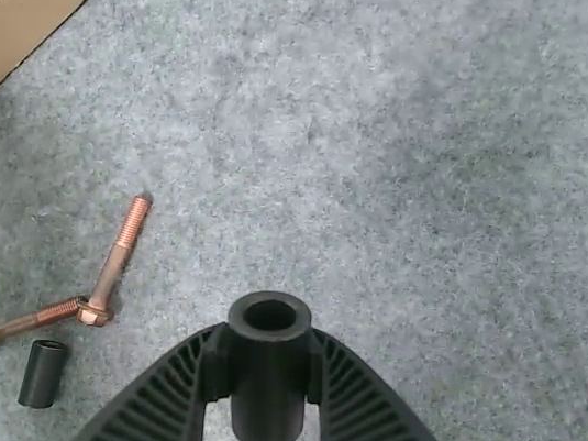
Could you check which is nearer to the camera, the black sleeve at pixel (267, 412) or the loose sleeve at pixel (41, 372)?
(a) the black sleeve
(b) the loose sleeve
(a) the black sleeve
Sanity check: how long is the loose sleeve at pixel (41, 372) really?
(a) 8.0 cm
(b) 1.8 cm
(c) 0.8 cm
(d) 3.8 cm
(d) 3.8 cm
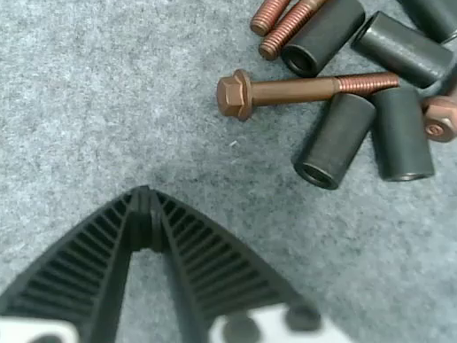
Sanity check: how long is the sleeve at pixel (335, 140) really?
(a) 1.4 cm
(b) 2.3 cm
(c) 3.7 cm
(c) 3.7 cm
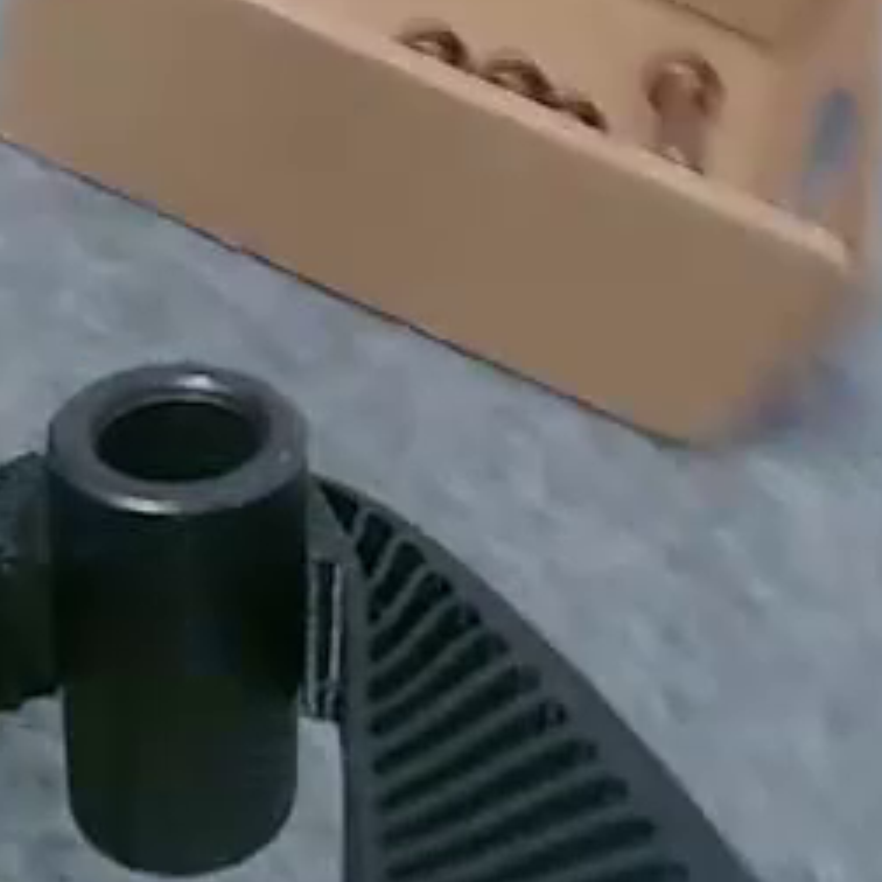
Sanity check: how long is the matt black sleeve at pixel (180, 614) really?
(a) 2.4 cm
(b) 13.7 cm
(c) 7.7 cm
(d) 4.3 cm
(d) 4.3 cm
